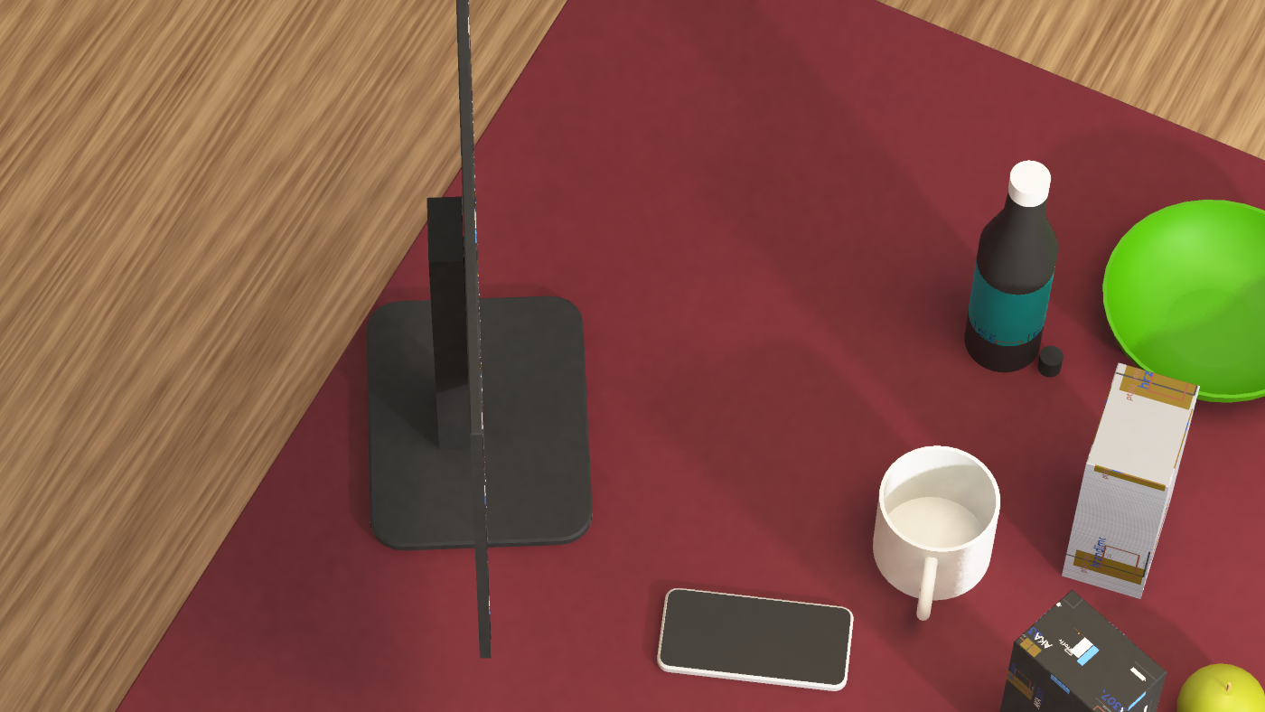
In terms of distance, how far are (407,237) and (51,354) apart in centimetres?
37.6

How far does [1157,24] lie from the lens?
4259 millimetres

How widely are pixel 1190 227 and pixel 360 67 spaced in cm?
123.9

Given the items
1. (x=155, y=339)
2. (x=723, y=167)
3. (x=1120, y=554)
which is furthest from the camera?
(x=155, y=339)

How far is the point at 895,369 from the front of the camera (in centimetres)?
319.4

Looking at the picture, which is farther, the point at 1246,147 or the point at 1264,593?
the point at 1246,147

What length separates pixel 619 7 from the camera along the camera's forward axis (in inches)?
132.72

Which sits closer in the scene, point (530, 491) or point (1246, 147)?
point (530, 491)

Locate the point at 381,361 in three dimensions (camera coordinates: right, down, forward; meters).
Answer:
(-0.196, 0.005, 3.181)

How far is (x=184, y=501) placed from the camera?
3.951m

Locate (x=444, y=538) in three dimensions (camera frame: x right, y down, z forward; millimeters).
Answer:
(-143, 139, 3100)

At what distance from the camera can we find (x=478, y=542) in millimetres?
2783

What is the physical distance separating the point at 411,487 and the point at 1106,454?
21.27 inches

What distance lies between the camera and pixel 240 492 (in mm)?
3957

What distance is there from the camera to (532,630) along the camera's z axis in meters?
3.072

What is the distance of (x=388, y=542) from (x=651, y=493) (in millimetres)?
205

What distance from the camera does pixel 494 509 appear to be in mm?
3114
